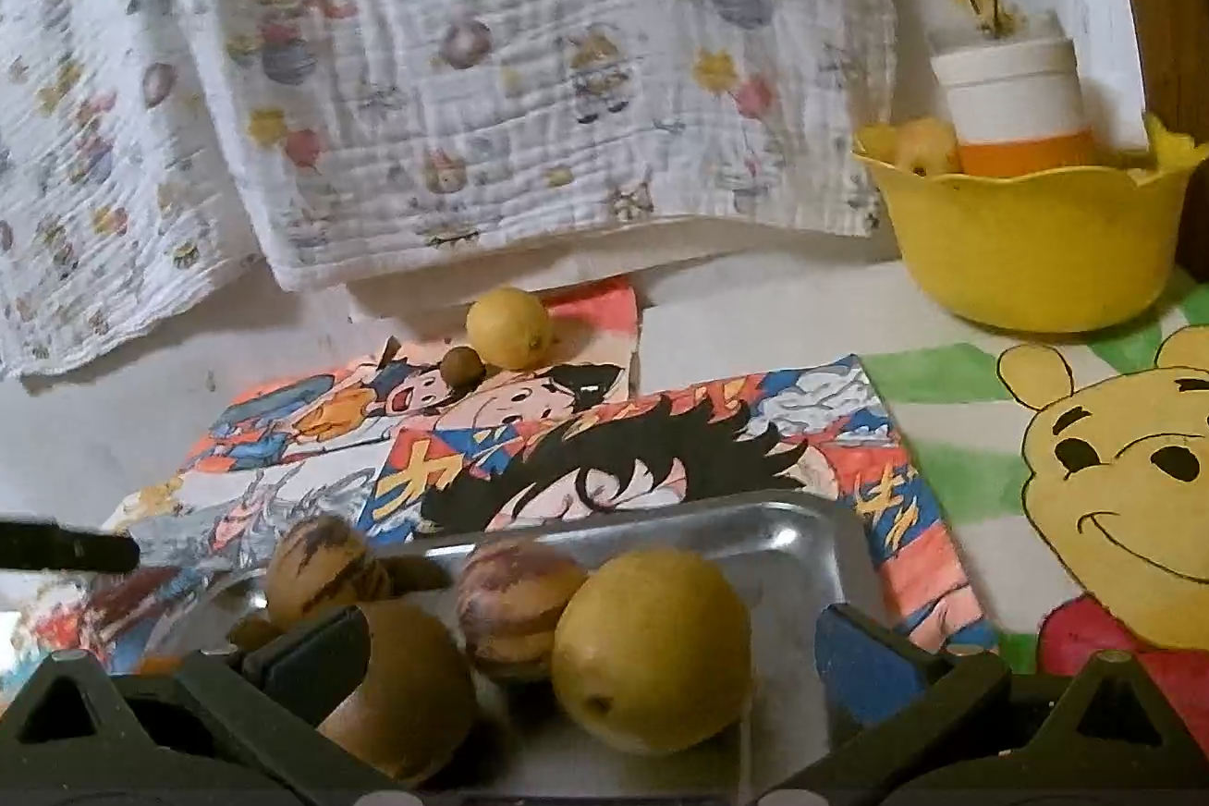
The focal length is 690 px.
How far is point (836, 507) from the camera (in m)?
0.235
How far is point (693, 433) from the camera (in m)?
0.330
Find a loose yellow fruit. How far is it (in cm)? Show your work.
Pixel: (509, 329)
Edges: (488, 292), (535, 371)
Size in the image = sqrt((535 - 488)**2 + (371 - 292)**2) = 92 px
True size ~ 6.2 cm
Distance = focal length * true size / size in the image = 690 * 6.2 / 92 = 46.5 cm
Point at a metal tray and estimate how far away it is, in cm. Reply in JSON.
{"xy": [787, 544], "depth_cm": 24.0}
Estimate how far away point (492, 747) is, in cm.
20.2
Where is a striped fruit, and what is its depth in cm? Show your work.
Pixel: (519, 604)
Edges: (485, 671), (536, 543)
Size in the image = sqrt((536 - 485)**2 + (671 - 543)**2) = 138 px
True size ~ 4.2 cm
Distance = focal length * true size / size in the image = 690 * 4.2 / 138 = 21.0 cm
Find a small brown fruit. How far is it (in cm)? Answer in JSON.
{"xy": [462, 364], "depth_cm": 46.6}
